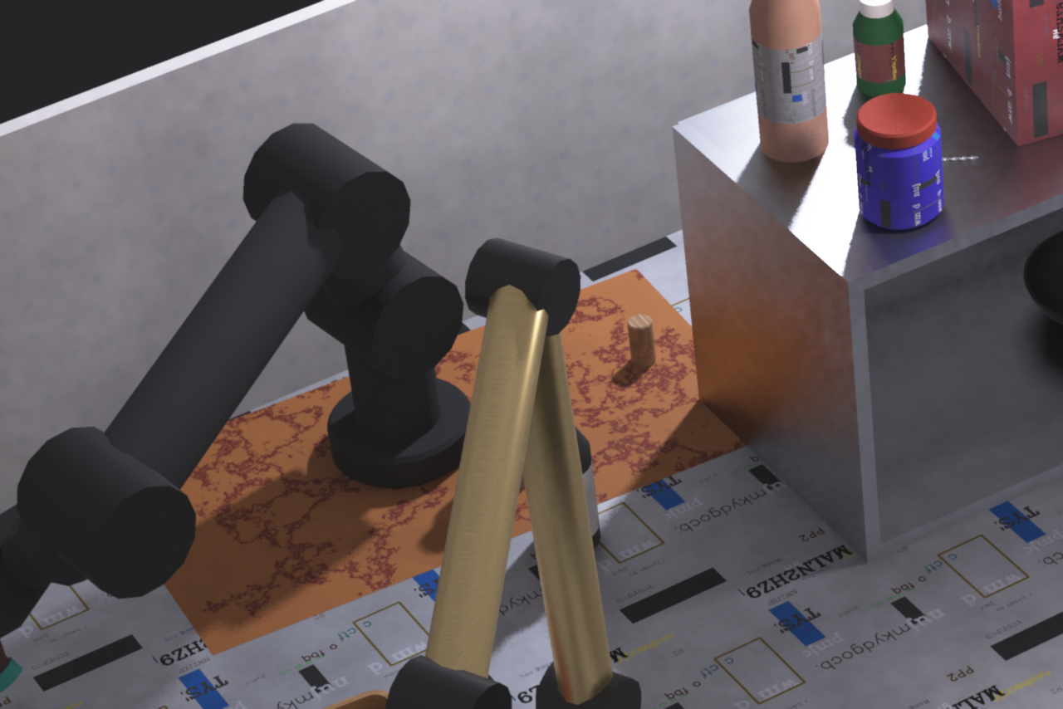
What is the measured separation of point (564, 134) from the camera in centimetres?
421.4

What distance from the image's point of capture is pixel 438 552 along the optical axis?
3.550m

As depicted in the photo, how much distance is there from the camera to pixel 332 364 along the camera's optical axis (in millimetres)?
4208

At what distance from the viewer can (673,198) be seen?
4336 millimetres

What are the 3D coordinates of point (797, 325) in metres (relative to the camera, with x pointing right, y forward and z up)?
(0.228, 3.424, 0.025)

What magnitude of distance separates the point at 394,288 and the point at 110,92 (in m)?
0.520

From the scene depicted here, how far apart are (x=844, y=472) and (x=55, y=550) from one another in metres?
0.693

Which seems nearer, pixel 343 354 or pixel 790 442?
pixel 790 442

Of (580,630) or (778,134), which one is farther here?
(778,134)

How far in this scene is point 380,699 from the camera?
337.0 cm

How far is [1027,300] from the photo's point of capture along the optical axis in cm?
373.7

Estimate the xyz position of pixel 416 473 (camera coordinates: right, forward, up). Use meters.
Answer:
(-0.104, 3.618, -0.108)

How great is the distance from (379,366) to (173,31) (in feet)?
8.635

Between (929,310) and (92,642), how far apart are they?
84.5cm

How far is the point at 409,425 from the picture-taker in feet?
11.879

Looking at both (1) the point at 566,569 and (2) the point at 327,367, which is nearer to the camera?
(1) the point at 566,569

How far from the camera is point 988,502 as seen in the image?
351.5cm
